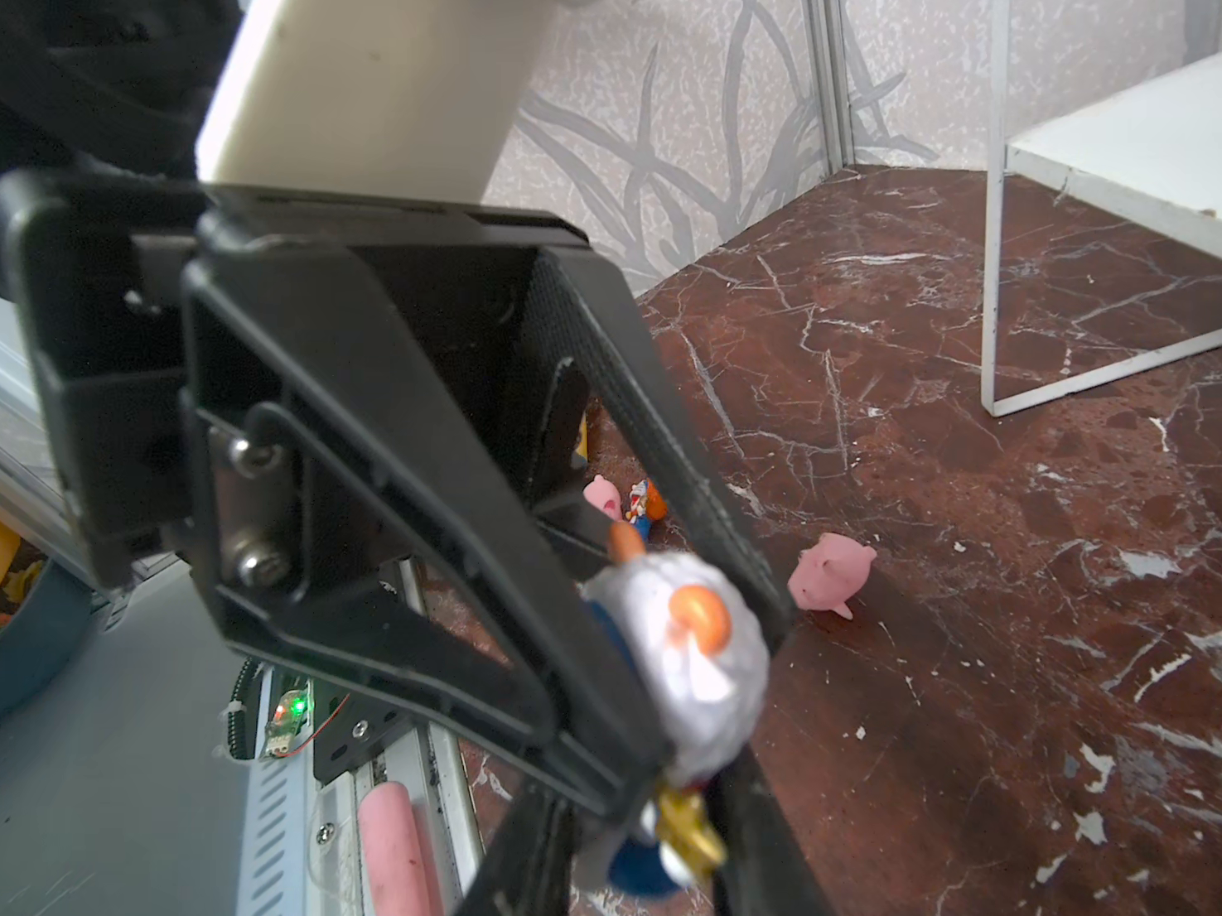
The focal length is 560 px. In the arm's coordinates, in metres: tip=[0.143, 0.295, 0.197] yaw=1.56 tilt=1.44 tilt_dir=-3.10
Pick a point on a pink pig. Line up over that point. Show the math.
Pink pig: pixel (834, 565)
Spot straight below the gripper: (628, 752)
Gap right in the picture ≈ 0.056 m
Gap up in the picture ≈ 0.149 m
Picture right, in the arm's axes = (cos(yaw), sin(yaw)) = (cos(1.56), sin(1.56)) = (0.011, 1.000)
Picture up, in the arm's axes = (-sin(yaw), cos(yaw)) = (-1.000, 0.011)
Move = gap right × picture right + gap up × picture up = 0.056 × (0.011, 1.000) + 0.149 × (-1.000, 0.011) = (-0.148, 0.058) m
Target = tip + move = (0.143, 0.295) + (-0.148, 0.058) = (-0.005, 0.353) m
Distance to move = √((-0.148)² + 0.058²) = 0.159 m
Lined up before moving (within 0.02 m)? 0.159 ≥ 0.02, so no
